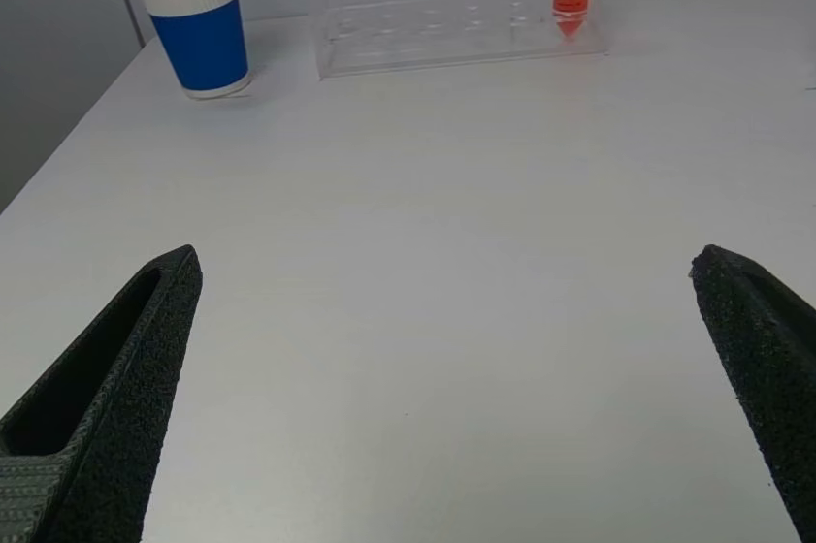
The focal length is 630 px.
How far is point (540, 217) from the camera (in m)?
0.353
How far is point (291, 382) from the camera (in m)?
0.279
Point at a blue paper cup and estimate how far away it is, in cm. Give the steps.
Pixel: (193, 6)
Edge pixels: (158, 34), (242, 24)
Size in pixels = sqrt((242 - 158)^2 + (34 - 24)^2) = 85 px
Physical size ≈ 6.6 cm
Depth = focal length * physical size / size in pixels = 630 * 6.6 / 85 = 48.9 cm
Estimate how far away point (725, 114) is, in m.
0.421
